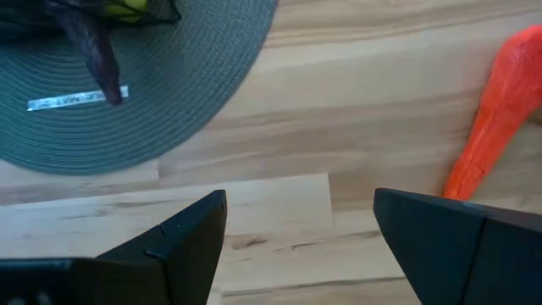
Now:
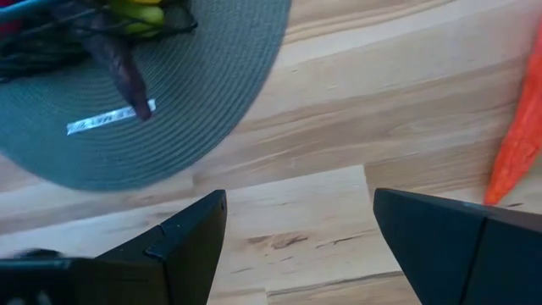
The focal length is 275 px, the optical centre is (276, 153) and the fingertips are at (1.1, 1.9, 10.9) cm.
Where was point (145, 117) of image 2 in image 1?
[115, 102]
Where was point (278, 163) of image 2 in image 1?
[246, 164]
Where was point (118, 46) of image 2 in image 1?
[94, 25]
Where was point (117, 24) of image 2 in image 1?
[95, 3]
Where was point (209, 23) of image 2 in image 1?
[193, 18]
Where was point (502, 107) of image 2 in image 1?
[457, 133]
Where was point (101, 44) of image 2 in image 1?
[75, 21]
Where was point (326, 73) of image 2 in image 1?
[302, 81]
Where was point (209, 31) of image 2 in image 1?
[192, 26]
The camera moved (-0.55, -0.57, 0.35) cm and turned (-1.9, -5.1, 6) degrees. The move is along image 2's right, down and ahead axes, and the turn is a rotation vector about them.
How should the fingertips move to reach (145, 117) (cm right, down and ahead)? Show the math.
Match in image 1: (115, 102)
Lens distortion: small
Corrected for the turn = (115, 102) rotated by (1.9, 5.1, -6) degrees = (141, 110)
Disparity in y = 110 - 117 = -7 px, too small to triangulate
Depth ~ 20.8 cm
Right of the camera = (x - centre x) * depth / focal length = (145 - 276) * 20.8 / 275 = -9.9 cm
Down from the camera = (y - centre y) * depth / focal length = (117 - 153) * 20.8 / 275 = -2.7 cm
Offset = (right, down, depth) - fingertips = (-9.9, -2.7, 20.8) - (1.1, 1.9, 10.9) = (-11.0, -4.6, 9.9) cm
Between the fingers? no
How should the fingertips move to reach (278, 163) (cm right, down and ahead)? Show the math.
Match in image 1: (246, 164)
Lens distortion: small
Corrected for the turn = (246, 164) rotated by (1.9, 5.1, -6) degrees = (271, 157)
Disparity in x = 271 - 278 = -7 px, too small to triangulate
Depth ~ 23.0 cm
Right of the camera = (x - centre x) * depth / focal length = (278 - 276) * 23.0 / 275 = 0.2 cm
Down from the camera = (y - centre y) * depth / focal length = (163 - 153) * 23.0 / 275 = 0.8 cm
Offset = (right, down, depth) - fingertips = (0.2, 0.8, 23.0) - (1.1, 1.9, 10.9) = (-0.9, -1.1, 12.1) cm
Between the fingers? no
